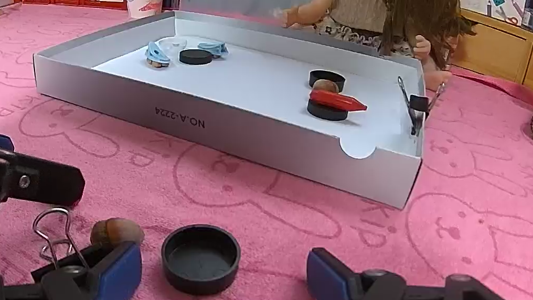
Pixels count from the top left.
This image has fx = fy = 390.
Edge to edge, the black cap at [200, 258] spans 3.2 cm.
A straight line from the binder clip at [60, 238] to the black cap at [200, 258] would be 7.1 cm long.
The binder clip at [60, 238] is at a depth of 17.4 cm.
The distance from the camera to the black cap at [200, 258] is 16.0 cm.
